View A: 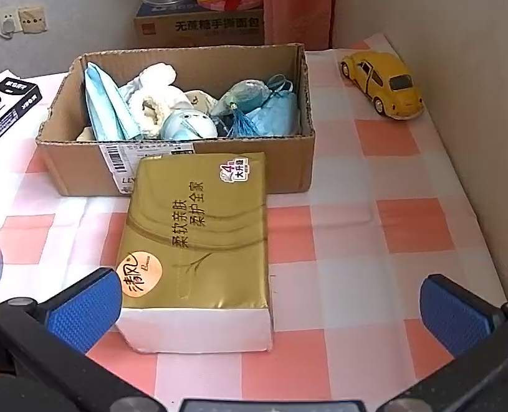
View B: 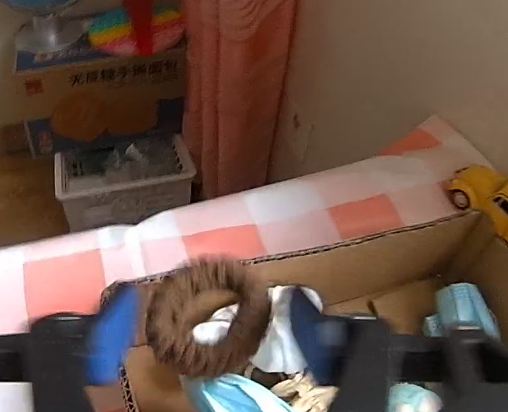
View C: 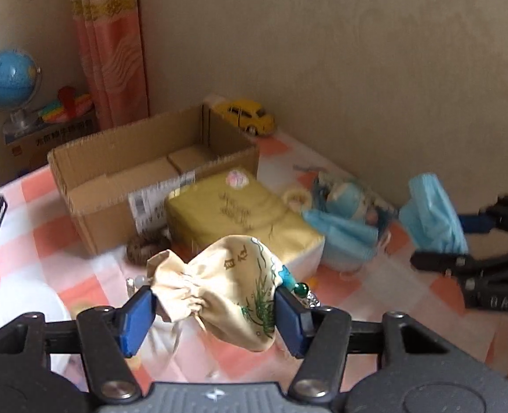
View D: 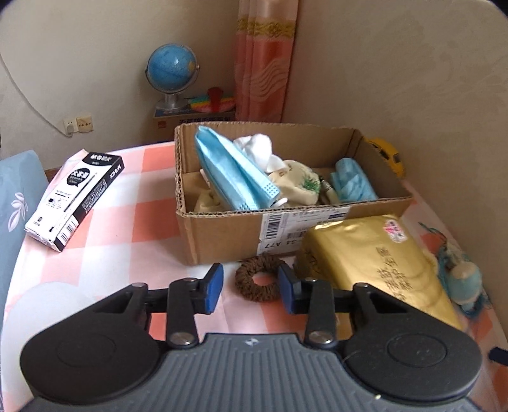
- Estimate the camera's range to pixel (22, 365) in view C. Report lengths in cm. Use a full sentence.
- Relative to the camera, pixel (22, 365) in view C sits at a depth of 5 cm.
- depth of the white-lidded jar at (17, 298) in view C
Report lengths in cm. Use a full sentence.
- Along the camera's viewing axis, the white-lidded jar at (17, 298) in view C is 21 cm out.
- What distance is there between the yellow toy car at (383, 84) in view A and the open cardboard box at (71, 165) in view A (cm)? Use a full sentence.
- The real-world distance between the yellow toy car at (383, 84) in view A and the open cardboard box at (71, 165) in view A is approximately 31 cm.
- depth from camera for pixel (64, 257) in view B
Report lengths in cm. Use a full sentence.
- The estimated depth of pixel (64, 257) in view B from the camera is 31 cm.
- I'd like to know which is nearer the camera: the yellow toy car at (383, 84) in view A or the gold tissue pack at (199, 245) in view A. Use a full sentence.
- Comparing the yellow toy car at (383, 84) in view A and the gold tissue pack at (199, 245) in view A, the smaller distance from the camera belongs to the gold tissue pack.
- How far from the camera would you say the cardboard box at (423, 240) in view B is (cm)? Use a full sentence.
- The cardboard box at (423, 240) in view B has a depth from the camera of 28 cm.
